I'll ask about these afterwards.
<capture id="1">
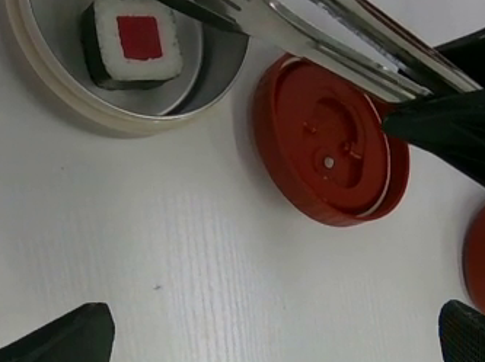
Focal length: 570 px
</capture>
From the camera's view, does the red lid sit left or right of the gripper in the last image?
right
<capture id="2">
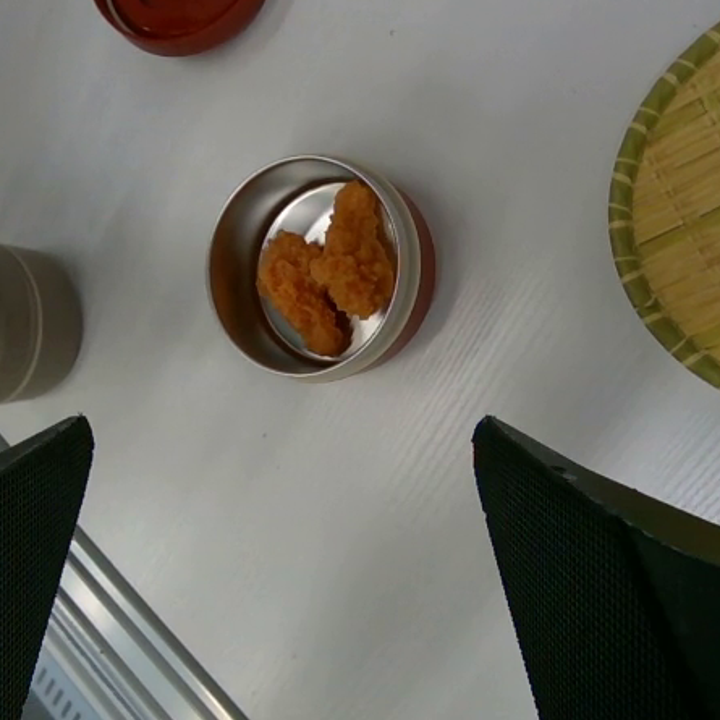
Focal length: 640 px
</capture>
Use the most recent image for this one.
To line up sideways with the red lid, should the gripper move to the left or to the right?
left
